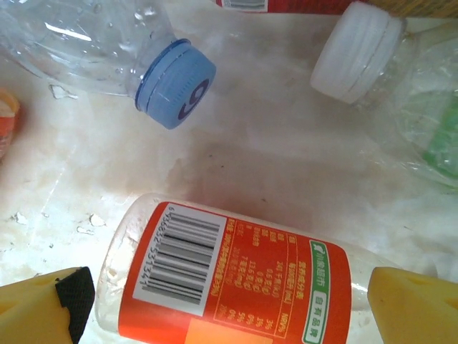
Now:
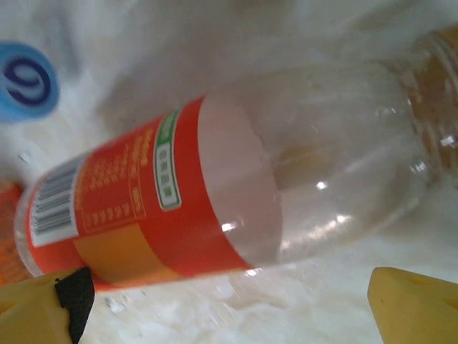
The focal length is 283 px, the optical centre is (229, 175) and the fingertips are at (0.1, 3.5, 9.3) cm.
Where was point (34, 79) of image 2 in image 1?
[197, 97]
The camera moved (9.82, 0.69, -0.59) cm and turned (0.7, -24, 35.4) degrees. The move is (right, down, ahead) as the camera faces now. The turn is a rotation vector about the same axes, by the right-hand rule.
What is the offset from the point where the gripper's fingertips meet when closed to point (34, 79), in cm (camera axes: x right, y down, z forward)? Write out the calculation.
In image 1: (197, 97)
Lens distortion: small
Without the rotation = (197, 97) rotated by (-0.7, 24, -35.4) degrees = (271, 97)
Shift in x = 271 - 34 = 237 px
Pixels from centre = 271 - 229 = 42 px
Depth = (focal length * move right - pixels from centre * move ahead) / shift = (283 * 9.82 - 42 * (-0.59)) / 237 = (2779.06 - (-24.78)) / 237 = 2803.84 / 237 = 11.8 cm
Right of the camera = (x - centre x) * depth / focal length = (34 - 229) * 11.8 / 283 = -8.1 cm
Down from the camera = (y - centre y) * depth / focal length = (79 - 175) * 11.8 / 283 = -4.0 cm
Offset = (right, down, depth) - fingertips = (-8.1, -4.0, 11.8) - (0.1, 3.5, 9.3) = (-8.2, -7.5, 2.5) cm
Between the fingers? no
